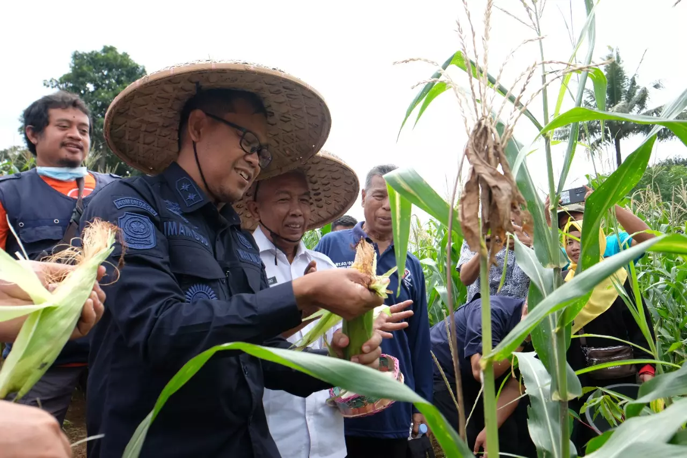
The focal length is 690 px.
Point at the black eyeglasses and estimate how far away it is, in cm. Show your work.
Position in the image: (249, 142)
Edges: (205, 113), (270, 161)
Apparent size = sqrt((270 - 205)^2 + (161 - 113)^2) = 81 px
Real size ≈ 17.9 cm
Distance from the camera = focal length * real size / apparent size = 690 * 17.9 / 81 = 152.5 cm
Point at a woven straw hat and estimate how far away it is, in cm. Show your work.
Position in the image: (178, 83)
Edges: (106, 116), (328, 110)
Apparent size = sqrt((328 - 106)^2 + (116 - 110)^2) = 222 px
Real size ≈ 54.0 cm
Distance from the camera = focal length * real size / apparent size = 690 * 54.0 / 222 = 167.8 cm
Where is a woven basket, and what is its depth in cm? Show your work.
Position in the image: (365, 402)
Edges: (341, 412), (399, 369)
Apparent size = sqrt((399 - 341)^2 + (412 - 369)^2) = 72 px
Real size ≈ 17.9 cm
Distance from the camera = focal length * real size / apparent size = 690 * 17.9 / 72 = 171.5 cm
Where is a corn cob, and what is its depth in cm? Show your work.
Position in the image: (365, 320)
Edges: (344, 353), (375, 252)
Apparent size = sqrt((375 - 344)^2 + (353 - 252)^2) = 106 px
Real size ≈ 20.6 cm
Distance from the camera = focal length * real size / apparent size = 690 * 20.6 / 106 = 134.1 cm
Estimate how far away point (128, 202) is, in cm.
131.5
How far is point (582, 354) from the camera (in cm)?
217.5
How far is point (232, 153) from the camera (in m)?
1.480
